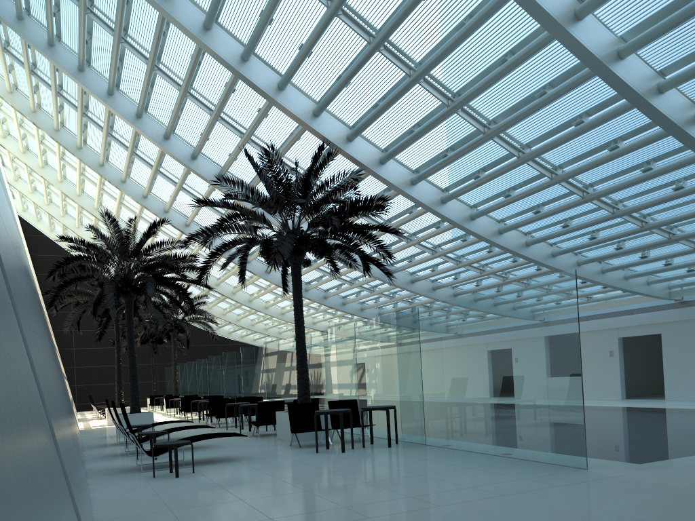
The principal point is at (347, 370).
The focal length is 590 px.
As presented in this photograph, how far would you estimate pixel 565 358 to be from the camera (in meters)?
8.03

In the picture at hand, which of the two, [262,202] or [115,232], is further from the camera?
[115,232]

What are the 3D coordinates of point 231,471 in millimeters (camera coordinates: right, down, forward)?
(-1814, 1588, 9278)

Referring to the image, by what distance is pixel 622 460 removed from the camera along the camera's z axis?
8631 millimetres

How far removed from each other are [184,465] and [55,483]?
7.57m

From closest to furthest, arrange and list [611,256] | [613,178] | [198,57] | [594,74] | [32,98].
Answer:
1. [594,74]
2. [613,178]
3. [198,57]
4. [611,256]
5. [32,98]

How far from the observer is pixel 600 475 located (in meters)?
7.30

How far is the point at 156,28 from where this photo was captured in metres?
13.6

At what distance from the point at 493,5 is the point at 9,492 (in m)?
10.2

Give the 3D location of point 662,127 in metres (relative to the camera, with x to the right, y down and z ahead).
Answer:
(5.22, -4.03, 9.81)

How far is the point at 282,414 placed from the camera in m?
13.6

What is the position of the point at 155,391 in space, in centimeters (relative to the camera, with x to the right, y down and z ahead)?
(-1252, 134, 3863)

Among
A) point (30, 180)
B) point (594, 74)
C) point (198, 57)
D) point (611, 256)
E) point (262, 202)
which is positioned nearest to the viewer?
point (594, 74)

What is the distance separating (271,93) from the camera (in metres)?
13.2

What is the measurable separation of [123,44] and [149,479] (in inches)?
467

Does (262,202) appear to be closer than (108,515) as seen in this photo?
No

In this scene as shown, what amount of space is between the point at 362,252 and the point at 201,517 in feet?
26.9

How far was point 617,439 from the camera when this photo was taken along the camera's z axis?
11.0 m

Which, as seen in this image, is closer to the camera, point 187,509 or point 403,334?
point 187,509

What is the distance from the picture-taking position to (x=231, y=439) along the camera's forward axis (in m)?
14.4

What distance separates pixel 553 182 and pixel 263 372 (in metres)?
11.6

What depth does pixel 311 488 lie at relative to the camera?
753cm

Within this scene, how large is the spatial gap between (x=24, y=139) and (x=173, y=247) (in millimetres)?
14159
